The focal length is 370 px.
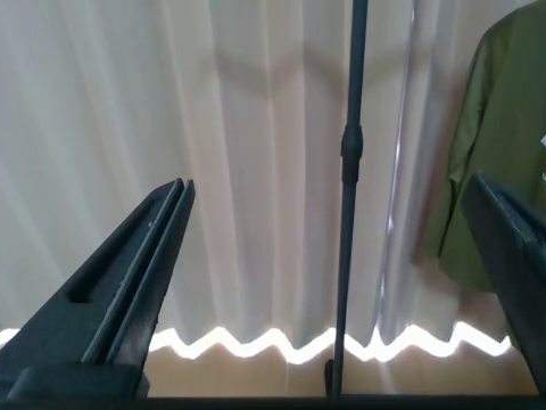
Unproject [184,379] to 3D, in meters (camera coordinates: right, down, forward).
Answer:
(-0.251, 0.501, 1.081)

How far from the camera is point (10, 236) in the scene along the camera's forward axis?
3.226ft

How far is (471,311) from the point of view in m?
1.000

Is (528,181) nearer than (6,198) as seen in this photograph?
Yes

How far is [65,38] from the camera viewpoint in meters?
0.702

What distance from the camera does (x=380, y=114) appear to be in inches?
28.24

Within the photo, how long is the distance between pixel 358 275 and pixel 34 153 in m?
0.797

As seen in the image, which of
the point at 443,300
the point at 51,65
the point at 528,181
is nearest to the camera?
the point at 528,181

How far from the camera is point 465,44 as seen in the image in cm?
64.1

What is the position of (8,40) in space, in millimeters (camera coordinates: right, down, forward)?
(-487, -304, 718)

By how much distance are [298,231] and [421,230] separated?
285 mm

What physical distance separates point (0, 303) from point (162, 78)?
89.2 centimetres

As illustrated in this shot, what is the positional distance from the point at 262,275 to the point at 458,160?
562 mm

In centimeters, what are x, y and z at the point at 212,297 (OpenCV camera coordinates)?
(-16.8, 25.9, 105.3)

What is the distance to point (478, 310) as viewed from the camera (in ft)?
3.272

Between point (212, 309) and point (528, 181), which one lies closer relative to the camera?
point (528, 181)

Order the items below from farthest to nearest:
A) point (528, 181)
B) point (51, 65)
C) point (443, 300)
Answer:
point (443, 300)
point (51, 65)
point (528, 181)

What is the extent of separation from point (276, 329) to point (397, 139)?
2.199ft

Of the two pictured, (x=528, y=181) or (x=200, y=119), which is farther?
(x=200, y=119)

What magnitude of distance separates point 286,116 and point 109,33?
351mm

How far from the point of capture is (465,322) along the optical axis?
1031mm

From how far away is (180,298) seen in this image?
1.065 m

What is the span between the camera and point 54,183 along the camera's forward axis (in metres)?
0.882
